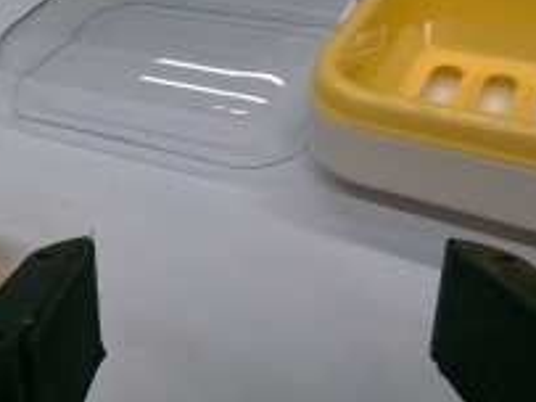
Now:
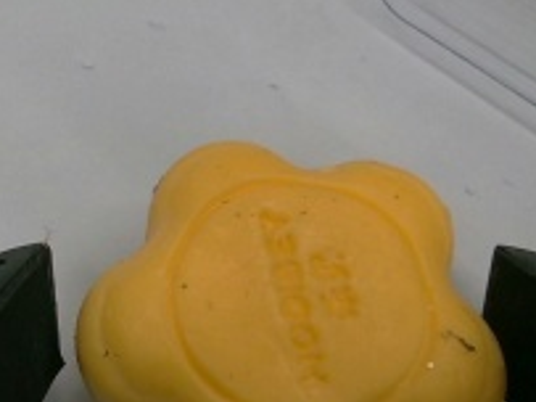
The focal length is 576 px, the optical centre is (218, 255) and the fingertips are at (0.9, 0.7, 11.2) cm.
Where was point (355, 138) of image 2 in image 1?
out of view
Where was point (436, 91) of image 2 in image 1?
[44, 152]
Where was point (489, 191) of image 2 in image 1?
[77, 198]
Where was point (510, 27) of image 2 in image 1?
[95, 101]
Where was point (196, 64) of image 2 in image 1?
out of view
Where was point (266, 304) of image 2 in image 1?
out of view
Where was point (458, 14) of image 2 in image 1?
[61, 104]
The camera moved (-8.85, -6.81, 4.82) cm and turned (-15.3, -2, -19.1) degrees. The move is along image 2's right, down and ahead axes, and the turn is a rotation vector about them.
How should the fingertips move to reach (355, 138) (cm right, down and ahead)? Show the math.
Same point in image 1: out of view, so can't triangulate
Estimated depth ≈ 13.9 cm
Right of the camera = (x - centre x) × depth / focal length = (355 - 218) × 13.9 / 576 = 3.3 cm
Down from the camera = (y - centre y) × depth / focal length = (138 - 255) × 13.9 / 576 = -2.8 cm
Offset = (right, down, depth) - fingertips = (3.3, -2.8, 13.9) - (0.9, 0.7, 11.2) = (2.4, -3.5, 2.7) cm
If I closed now, would that point be between the fingertips? no
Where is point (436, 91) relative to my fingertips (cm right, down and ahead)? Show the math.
Same point in image 1: (44, 152)
Lens distortion: small
Without the rotation = (44, 152) rotated by (15.3, 2, 19.1) degrees = (123, -70)
Parallax in x = 123 - 436 = -313 px
Pixels from centre = 123 - 218 = -95 px
Depth = (focal length × move right - pixels from centre × move ahead) / parallax = (576 × (-8.85) - (-95) × 4.82) / (-313) = (-5097.6 - (-457.9)) / (-313) = -4639.7 / (-313) = 14.8 cm
Right of the camera = (x - centre x) × depth / focal length = (436 - 218) × 14.8 / 576 = 5.6 cm
Down from the camera = (y - centre y) × depth / focal length = (91 - 255) × 14.8 / 576 = -4.2 cm
Offset = (right, down, depth) - fingertips = (5.6, -4.2, 14.8) - (0.9, 0.7, 11.2) = (4.7, -4.9, 3.6) cm
If I closed now, would that point be between the fingertips? no
